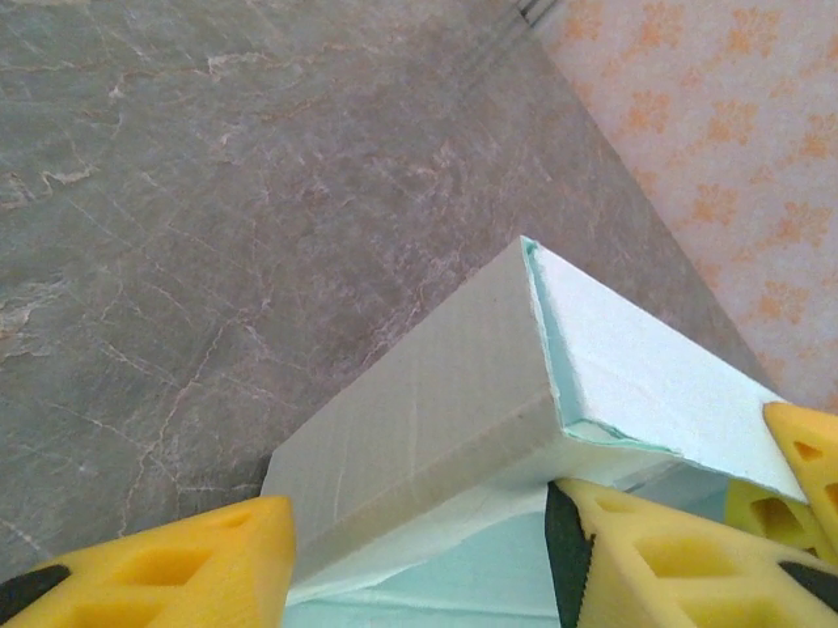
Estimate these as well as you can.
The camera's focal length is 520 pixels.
Input: Is the gripper to the left of the paper box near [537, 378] in the image?
Output: yep
Input: So how far away from us is the paper box in this picture?
Output: 8.0 cm
